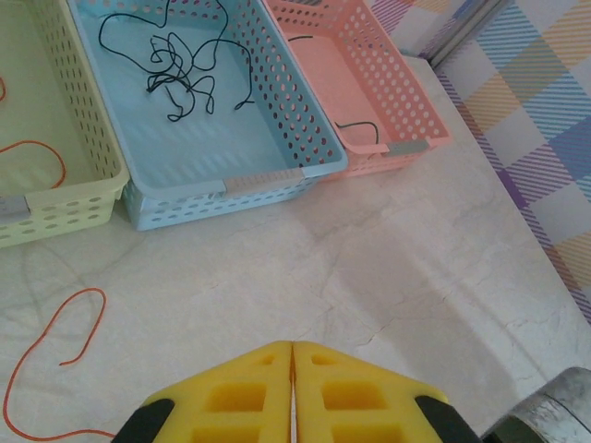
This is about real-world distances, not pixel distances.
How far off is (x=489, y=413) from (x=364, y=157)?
32.6 cm

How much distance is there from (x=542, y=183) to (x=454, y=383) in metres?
0.483

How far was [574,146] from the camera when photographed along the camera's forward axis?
638 mm

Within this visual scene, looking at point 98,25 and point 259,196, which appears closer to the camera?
point 259,196

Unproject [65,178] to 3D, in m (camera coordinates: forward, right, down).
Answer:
(0.310, -0.194, -0.038)

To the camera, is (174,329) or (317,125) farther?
(317,125)

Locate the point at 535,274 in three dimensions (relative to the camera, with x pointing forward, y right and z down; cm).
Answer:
(58.4, 39.8, 8.4)

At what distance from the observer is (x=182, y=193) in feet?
0.863

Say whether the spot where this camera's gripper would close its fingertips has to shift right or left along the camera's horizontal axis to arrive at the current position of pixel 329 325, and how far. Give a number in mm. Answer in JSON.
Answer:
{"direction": "right", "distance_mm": 39}

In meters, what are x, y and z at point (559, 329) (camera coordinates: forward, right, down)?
(0.545, 0.409, 0.162)

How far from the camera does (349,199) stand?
0.464m

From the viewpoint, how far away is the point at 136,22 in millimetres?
426

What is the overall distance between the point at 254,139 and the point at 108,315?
24.8cm

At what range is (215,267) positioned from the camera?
1.117ft

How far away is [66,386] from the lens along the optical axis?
0.250 meters

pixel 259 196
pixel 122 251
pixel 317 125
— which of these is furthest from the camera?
pixel 317 125

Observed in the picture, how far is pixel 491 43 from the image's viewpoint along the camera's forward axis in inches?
28.68

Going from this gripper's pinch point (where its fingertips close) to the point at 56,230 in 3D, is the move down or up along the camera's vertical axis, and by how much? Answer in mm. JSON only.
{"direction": "up", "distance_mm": 29}

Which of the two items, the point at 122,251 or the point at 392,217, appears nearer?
the point at 122,251

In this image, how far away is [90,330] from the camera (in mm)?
271

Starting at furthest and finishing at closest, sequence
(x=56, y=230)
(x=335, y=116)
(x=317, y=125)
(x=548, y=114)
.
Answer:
(x=548, y=114)
(x=335, y=116)
(x=317, y=125)
(x=56, y=230)

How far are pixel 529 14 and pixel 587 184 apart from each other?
332 millimetres

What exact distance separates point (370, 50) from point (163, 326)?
0.500 m

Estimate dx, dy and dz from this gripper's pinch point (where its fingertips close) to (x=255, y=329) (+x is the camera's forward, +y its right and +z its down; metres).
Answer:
(0.237, -0.033, 0.062)

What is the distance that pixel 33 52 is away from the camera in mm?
350

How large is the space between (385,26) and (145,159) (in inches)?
21.93

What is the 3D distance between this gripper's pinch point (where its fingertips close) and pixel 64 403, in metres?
0.235
